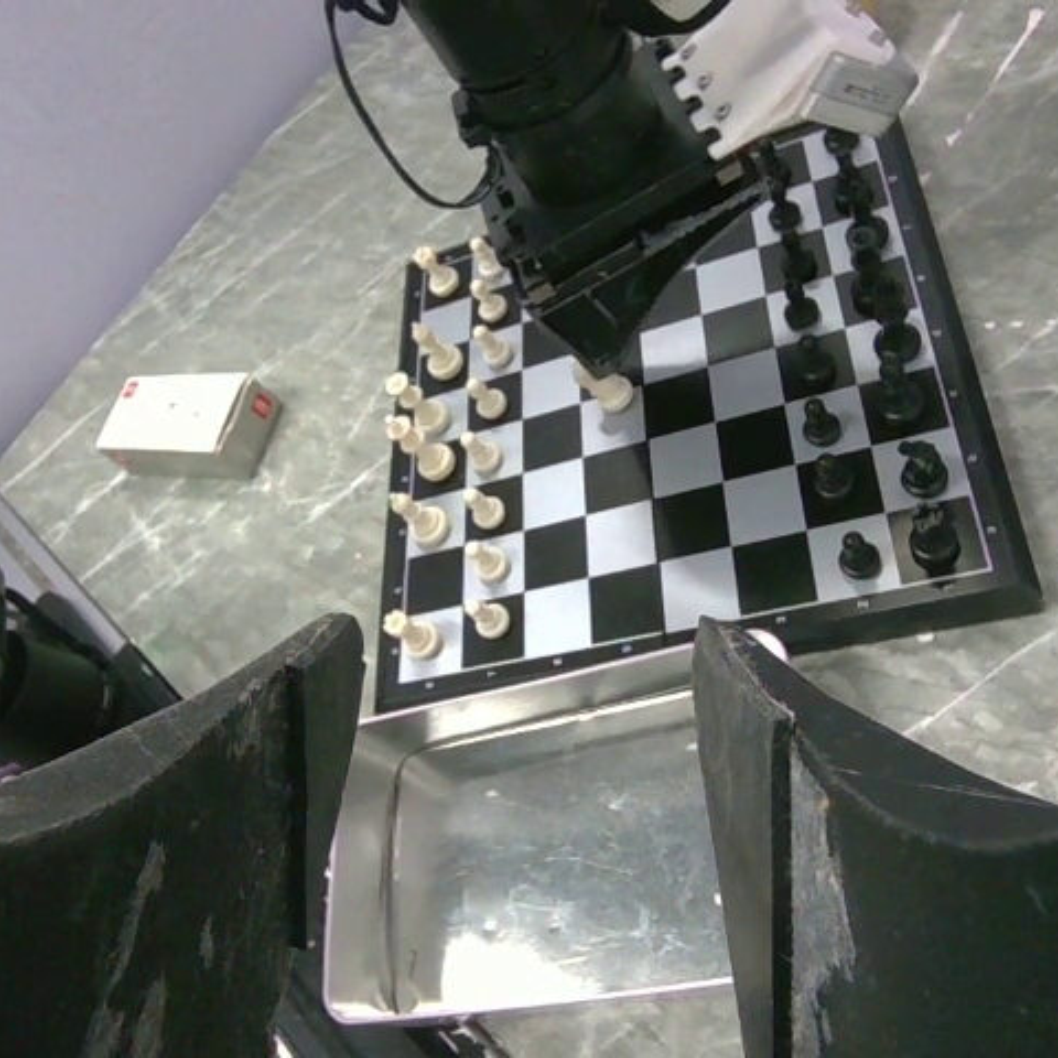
Input: From this photo, how wide is the small white box? Round it.
Output: 0.06 meters or so.
Input: Compute the depth of the board in camera coordinates. Round it.
Output: That's 0.42 meters.
Input: Please give distance of the board at pixel column 671, row 527 from the small white box at pixel column 190, row 424. Round it.
Output: Estimated: 0.31 meters.
Input: which is deeper the metal tray or the small white box
Output: The more distant is the small white box.
